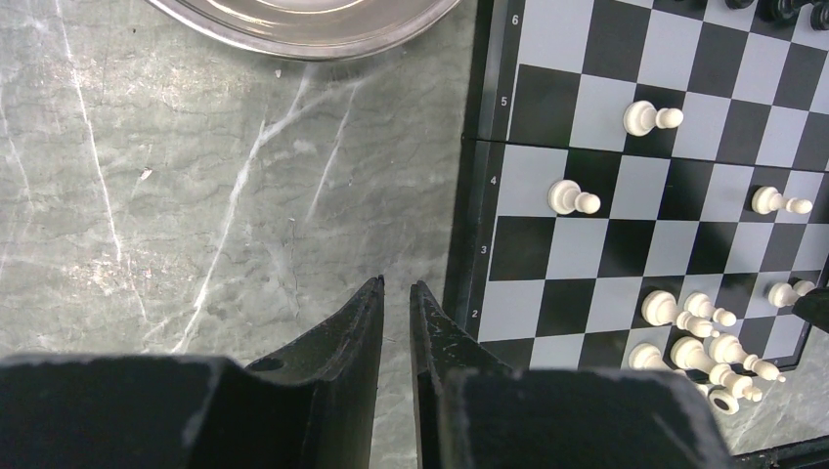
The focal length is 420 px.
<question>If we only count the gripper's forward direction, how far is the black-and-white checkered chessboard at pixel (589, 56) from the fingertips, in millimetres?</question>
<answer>98 millimetres more.</answer>
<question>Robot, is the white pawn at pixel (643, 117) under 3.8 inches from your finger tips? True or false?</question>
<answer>False</answer>
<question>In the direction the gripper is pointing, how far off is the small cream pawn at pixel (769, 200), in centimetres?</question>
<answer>Approximately 8.6 centimetres.</answer>
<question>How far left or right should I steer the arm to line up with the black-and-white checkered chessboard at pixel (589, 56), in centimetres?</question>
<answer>From here, 8.2 centimetres to the right.</answer>
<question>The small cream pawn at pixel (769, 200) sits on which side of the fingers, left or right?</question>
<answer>The answer is right.</answer>
